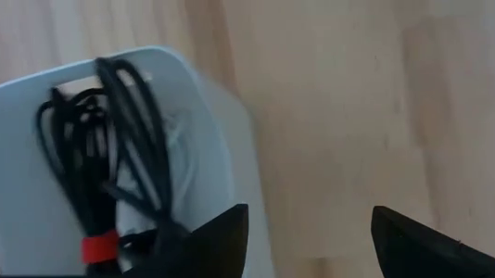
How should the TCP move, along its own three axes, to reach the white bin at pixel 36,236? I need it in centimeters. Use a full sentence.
The TCP reaches the white bin at pixel 36,236 after a tool-frame translation of 16.0 cm left, 4.2 cm down and 5.4 cm forward.
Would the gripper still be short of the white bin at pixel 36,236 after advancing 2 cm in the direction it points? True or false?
True.
